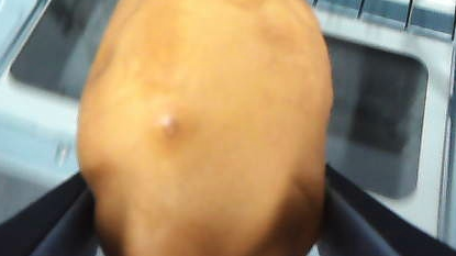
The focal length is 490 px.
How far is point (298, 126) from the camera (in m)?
0.100
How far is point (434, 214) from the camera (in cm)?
27.0
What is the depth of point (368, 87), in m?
0.308
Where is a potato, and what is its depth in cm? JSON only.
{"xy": [206, 123], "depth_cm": 9.1}
